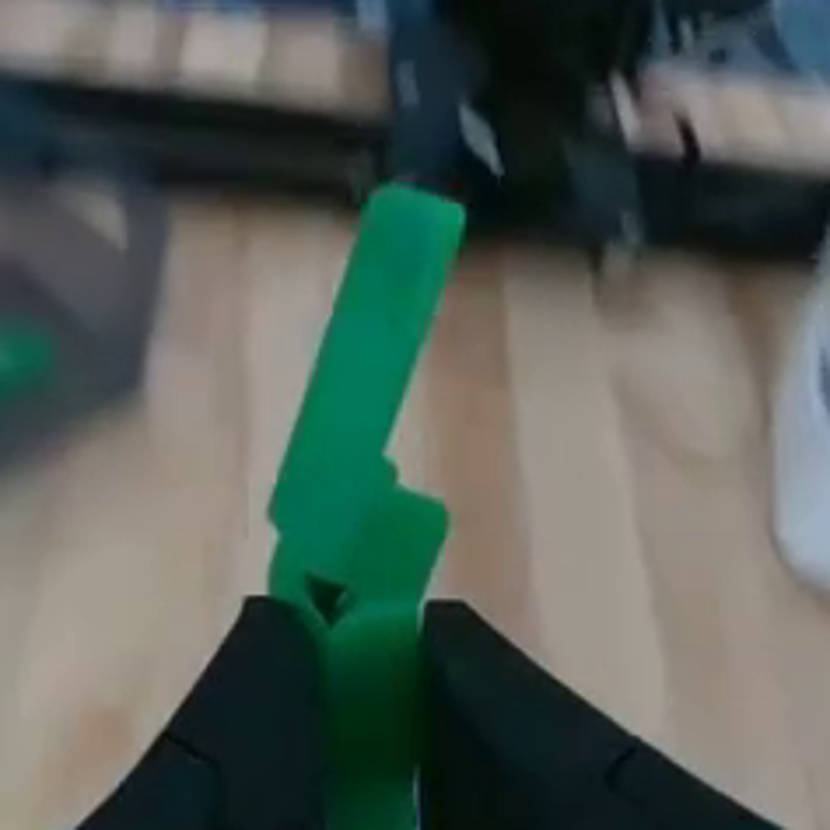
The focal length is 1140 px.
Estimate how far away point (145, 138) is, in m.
0.570
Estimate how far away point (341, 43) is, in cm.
67.8
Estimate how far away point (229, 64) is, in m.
0.649
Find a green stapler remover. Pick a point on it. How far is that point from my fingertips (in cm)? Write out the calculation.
Where the fingertips would meet: at (389, 651), depth ~ 11.0 cm
Green stapler remover: at (358, 569), depth ~ 10.3 cm
Ahead = object depth - fingertip depth = 10.3 - 11.0 = -0.7 cm
Right of the fingertips ~ -0.3 cm
Down from the fingertips ~ -0.8 cm
Straight-line distance = sqrt(ahead**2 + right**2 + down**2) = sqrt((-0.7)**2 + (-0.3)**2 + (-0.8)**2) = 1.1 cm
